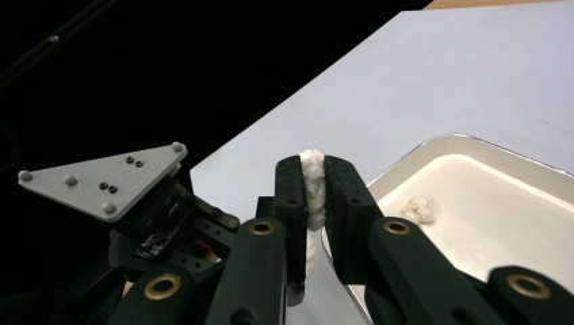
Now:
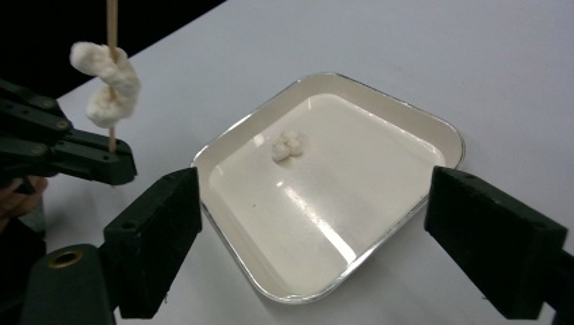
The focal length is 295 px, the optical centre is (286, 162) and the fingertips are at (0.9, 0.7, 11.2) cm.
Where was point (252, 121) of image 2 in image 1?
[377, 185]
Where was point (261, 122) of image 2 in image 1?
[387, 186]
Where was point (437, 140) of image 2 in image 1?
out of view
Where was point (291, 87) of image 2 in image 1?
[416, 150]
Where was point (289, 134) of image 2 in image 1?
[418, 201]
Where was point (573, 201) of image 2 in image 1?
out of view
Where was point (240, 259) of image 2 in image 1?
out of view
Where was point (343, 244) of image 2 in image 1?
out of view
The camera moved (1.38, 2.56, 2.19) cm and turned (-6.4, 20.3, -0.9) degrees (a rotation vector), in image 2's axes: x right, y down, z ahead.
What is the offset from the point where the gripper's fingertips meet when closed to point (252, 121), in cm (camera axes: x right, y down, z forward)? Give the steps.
Match in image 1: (377, 185)
Lens distortion: small
Without the rotation = (377, 185) rotated by (6.4, -20.3, 0.9) degrees = (269, 152)
Parallax in y = 152 - 121 = 31 px
Pixels from centre = 152 - 162 = -10 px
Depth = (focal length × move down - pixels from centre × move ahead) / parallax = (295 × 2.56 - (-10) × 2.19) / 31 = (755.2 - (-21.9)) / 31 = 777.1 / 31 = 25.1 cm
Right of the camera = (x - centre x) × depth / focal length = (252 - 286) × 25.1 / 295 = -2.9 cm
Down from the camera = (y - centre y) × depth / focal length = (121 - 162) × 25.1 / 295 = -3.5 cm
From the fingertips = (right, down, depth) - fingertips = (-2.9, -3.5, 25.1) - (0.9, 0.7, 11.2) = (-3.8, -4.2, 13.9) cm
Would the fingertips close on that exact spot? no
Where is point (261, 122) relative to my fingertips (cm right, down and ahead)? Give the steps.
Match in image 1: (387, 186)
Lens distortion: small
Without the rotation = (387, 186) rotated by (6.4, -20.3, 0.9) degrees = (278, 153)
Parallax in y = 153 - 122 = 31 px
Pixels from centre = 153 - 162 = -9 px
Depth = (focal length × move down - pixels from centre × move ahead) / parallax = (295 × 2.56 - (-9) × 2.19) / 31 = (755.2 - (-19.71)) / 31 = 774.91 / 31 = 25.0 cm
Right of the camera = (x - centre x) × depth / focal length = (261 - 286) × 25.0 / 295 = -2.1 cm
Down from the camera = (y - centre y) × depth / focal length = (122 - 162) × 25.0 / 295 = -3.4 cm
From the fingertips = (right, down, depth) - fingertips = (-2.1, -3.4, 25.0) - (0.9, 0.7, 11.2) = (-3.0, -4.1, 13.8) cm
Would the fingertips close on that exact spot? no
